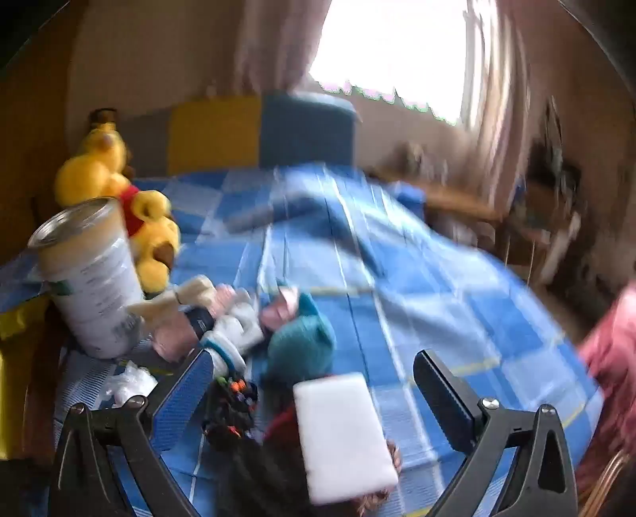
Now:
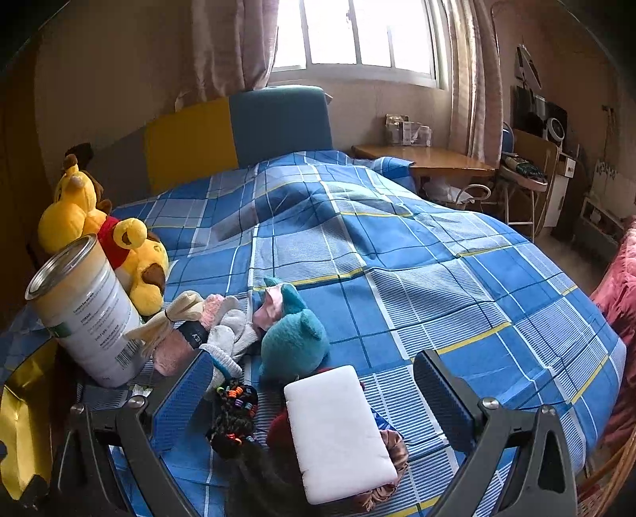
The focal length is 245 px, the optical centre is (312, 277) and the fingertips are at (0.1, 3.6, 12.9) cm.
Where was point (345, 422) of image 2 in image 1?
[353, 426]
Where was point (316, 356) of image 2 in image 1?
[325, 361]
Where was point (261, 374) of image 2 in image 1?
[263, 372]
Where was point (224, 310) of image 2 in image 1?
[233, 301]
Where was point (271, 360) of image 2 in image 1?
[278, 359]
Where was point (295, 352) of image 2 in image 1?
[306, 354]
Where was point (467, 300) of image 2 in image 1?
[463, 332]
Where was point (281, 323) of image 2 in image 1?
[295, 324]
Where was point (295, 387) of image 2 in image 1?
[304, 387]
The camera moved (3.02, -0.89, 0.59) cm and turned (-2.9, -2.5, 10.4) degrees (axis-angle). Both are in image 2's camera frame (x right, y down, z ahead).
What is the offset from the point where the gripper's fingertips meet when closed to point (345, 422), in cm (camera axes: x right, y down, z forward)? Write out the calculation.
In image 1: (353, 426)
Lens distortion: too large to triangulate
Depth by eye ~ 14.3 cm
Right of the camera ~ 2.2 cm
Down from the camera ~ 9.8 cm
Offset = (right, down, depth) - fingertips = (2.2, 9.8, 14.3) - (0.1, 3.6, 12.9) = (2.1, 6.2, 1.4) cm
Between the fingers? no
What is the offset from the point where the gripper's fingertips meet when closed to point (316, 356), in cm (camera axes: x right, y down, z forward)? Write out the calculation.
In image 1: (325, 361)
Lens distortion: small
Without the rotation = (325, 361) rotated by (2.9, 2.5, -10.4) degrees = (349, 343)
Shift in x = 349 - 316 = 33 px
Pixels from centre = 349 - 312 = 37 px
Depth = (focal length * move right - pixels from centre * move ahead) / shift = (245 * 3.02 - 37 * 0.59) / 33 = (739.9 - 21.83) / 33 = 718.07 / 33 = 21.8 cm
Right of the camera ~ 0.4 cm
Down from the camera ~ 7.3 cm
Offset = (right, down, depth) - fingertips = (0.4, 7.3, 21.8) - (0.1, 3.6, 12.9) = (0.3, 3.7, 8.9) cm
Between the fingers? no
